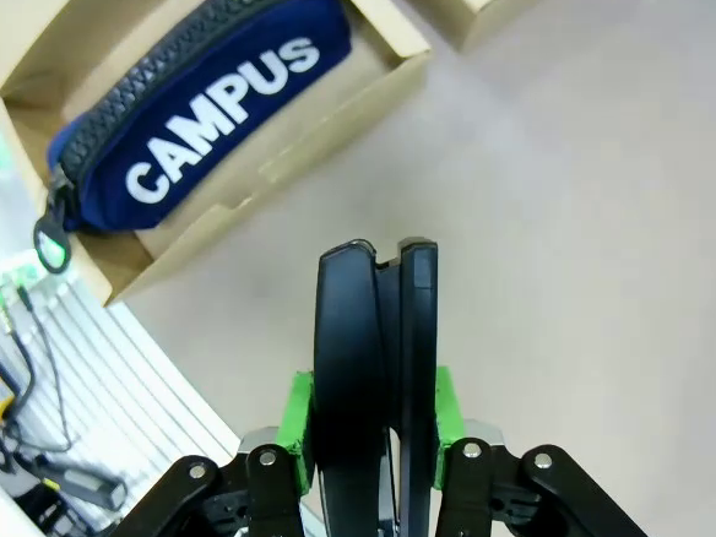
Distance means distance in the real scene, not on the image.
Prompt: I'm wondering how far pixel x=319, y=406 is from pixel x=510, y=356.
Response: 23.2 centimetres

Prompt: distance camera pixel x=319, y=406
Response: 12.2 centimetres

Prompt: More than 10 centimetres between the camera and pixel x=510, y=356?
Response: yes

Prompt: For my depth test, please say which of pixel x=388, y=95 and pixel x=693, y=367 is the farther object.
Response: pixel x=693, y=367

